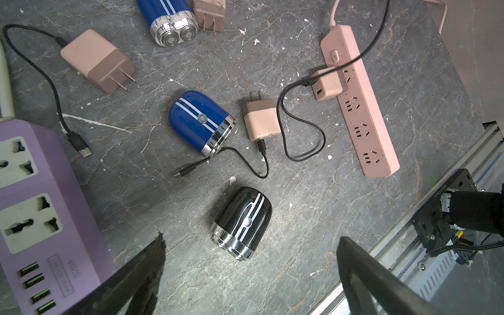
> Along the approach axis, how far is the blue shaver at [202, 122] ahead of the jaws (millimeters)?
123 mm
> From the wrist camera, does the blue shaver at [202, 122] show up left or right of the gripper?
left
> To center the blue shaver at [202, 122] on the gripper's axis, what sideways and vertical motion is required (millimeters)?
53 mm to the left, 26 mm up
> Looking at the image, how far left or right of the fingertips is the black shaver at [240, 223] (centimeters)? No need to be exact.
1 cm to the left
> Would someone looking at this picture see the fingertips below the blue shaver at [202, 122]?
yes
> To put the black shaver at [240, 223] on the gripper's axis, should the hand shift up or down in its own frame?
down
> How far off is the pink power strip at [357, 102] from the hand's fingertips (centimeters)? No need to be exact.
27 cm
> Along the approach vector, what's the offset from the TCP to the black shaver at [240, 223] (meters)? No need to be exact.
0.07 m
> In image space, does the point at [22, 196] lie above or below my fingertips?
above
